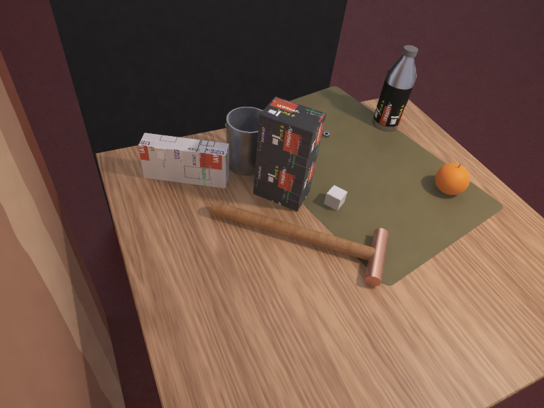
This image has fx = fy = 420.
Seen from the camera, pixel column 436, row 369 lies at a depth of 0.614 m.
The photo places the block @ column 335, row 197 at a depth of 0.797 m.
From the lens, the mug @ column 243, row 140 is about 0.796 m away.
Given pixel column 315, row 96 and the box @ column 287, row 151, the farther one from the lens is pixel column 315, row 96.
In the comparison between pixel column 472, row 260 and pixel column 192, row 128, the closer to the camera is pixel column 472, row 260.
Relative to the camera, pixel column 322, row 347 sits at a depth of 0.622 m.
Pixel column 441, row 313 appears at a camera distance of 0.680 m.
